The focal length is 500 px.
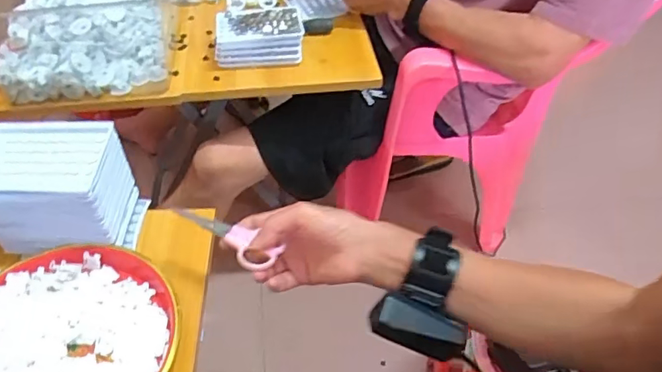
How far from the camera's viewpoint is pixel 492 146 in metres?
1.02

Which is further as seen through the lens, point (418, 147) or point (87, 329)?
point (418, 147)

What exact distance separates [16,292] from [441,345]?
0.40 metres

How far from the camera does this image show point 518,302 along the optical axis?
39.9 centimetres

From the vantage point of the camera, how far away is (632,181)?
2.22m

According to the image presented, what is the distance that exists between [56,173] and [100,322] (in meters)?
0.15

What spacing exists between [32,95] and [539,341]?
71.4 cm

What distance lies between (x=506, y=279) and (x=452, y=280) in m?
0.04

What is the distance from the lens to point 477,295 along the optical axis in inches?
16.00

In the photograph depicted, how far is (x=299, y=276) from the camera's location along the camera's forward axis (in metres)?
0.45

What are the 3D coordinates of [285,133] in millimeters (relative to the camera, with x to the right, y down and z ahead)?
(-80, -86, 856)

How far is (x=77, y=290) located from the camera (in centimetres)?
46.3

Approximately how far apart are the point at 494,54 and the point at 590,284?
18.39 inches

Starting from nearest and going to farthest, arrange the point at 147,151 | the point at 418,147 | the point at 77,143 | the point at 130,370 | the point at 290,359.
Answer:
the point at 130,370
the point at 77,143
the point at 290,359
the point at 418,147
the point at 147,151

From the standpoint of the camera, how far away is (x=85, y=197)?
0.44m

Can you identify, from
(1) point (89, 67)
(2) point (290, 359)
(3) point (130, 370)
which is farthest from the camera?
(2) point (290, 359)

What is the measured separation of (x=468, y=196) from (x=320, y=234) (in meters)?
0.90

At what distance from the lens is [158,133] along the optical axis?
1.34 meters

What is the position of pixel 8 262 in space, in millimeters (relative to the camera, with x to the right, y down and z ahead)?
(-361, 84, 510)

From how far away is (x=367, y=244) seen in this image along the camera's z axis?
423 millimetres

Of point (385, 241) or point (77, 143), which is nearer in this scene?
point (385, 241)

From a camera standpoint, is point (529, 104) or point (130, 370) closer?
point (130, 370)

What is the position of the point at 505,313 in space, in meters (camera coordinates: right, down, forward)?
(0.129, 0.098, 0.401)
